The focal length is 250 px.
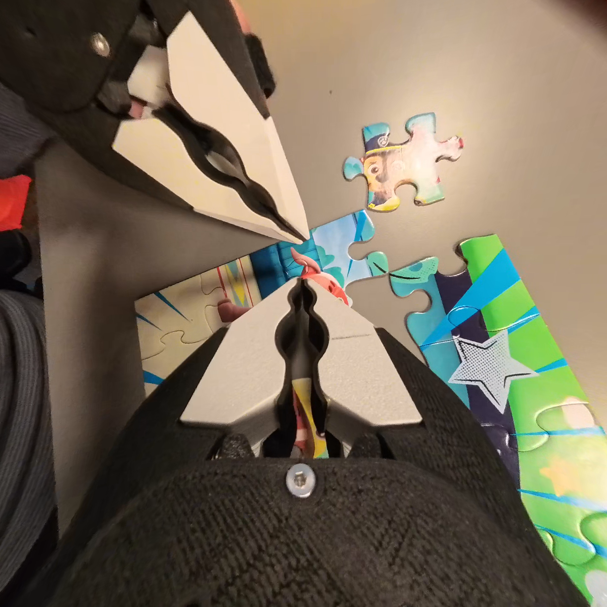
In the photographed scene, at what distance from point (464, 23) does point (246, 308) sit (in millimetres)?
232

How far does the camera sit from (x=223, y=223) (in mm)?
184

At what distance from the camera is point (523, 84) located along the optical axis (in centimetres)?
14.8

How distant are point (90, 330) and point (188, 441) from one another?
0.192 m

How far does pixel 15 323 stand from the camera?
0.843 ft

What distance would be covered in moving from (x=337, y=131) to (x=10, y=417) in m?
0.355

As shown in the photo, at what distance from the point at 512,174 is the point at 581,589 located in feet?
0.631

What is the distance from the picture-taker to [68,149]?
242mm

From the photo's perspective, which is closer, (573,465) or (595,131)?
(573,465)

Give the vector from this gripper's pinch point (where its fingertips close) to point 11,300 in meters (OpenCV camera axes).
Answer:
(-0.308, 0.010, 0.116)

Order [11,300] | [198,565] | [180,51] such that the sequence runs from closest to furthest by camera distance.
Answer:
[198,565] < [180,51] < [11,300]

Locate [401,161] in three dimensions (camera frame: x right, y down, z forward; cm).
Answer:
(6.1, -8.9, 15.9)

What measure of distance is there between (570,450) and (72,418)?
296 millimetres

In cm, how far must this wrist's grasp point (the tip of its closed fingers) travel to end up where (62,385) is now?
20.1

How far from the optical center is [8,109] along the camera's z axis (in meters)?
0.195

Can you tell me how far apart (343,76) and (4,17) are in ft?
0.564

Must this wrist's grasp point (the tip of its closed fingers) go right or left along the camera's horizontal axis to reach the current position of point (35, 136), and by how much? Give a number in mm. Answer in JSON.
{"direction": "left", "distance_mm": 235}

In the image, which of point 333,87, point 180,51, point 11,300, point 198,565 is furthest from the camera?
point 11,300

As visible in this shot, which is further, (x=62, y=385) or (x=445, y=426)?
(x=62, y=385)

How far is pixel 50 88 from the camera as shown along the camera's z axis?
100 mm

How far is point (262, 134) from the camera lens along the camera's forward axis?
11.5cm

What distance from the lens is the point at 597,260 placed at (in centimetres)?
12.4

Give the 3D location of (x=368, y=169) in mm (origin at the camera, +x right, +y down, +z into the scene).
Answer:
(41, -86, 163)

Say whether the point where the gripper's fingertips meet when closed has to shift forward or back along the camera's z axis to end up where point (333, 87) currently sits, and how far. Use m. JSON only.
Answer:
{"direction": "forward", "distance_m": 0.027}

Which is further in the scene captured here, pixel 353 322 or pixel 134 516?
pixel 353 322

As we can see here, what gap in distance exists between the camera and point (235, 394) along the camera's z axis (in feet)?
0.236

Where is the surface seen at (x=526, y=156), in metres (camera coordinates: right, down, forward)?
(0.123, -0.082, 0.141)
